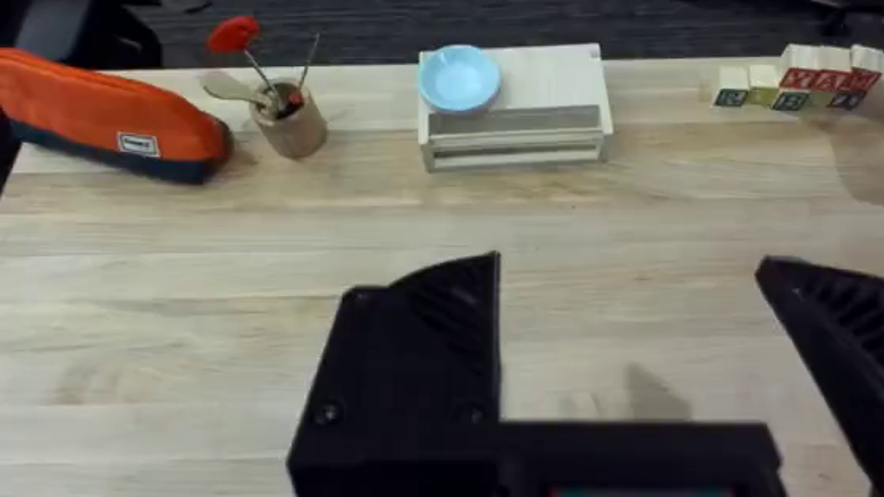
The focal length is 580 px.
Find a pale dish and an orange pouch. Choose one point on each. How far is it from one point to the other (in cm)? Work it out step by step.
Pale dish: pixel (460, 81), depth ≈ 55.9 cm
Orange pouch: pixel (110, 114), depth ≈ 53.9 cm
Difference in the image plane ≈ 32.8 cm
Depth difference = 55.9 - 53.9 = 2.0 cm
Straight-line distance = √(difference in the image plane² + depth difference²) = √(32.8² + 2.0²) = 32.9 cm
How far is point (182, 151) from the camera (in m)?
0.56
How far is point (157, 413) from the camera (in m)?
0.49
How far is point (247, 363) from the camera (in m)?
0.51
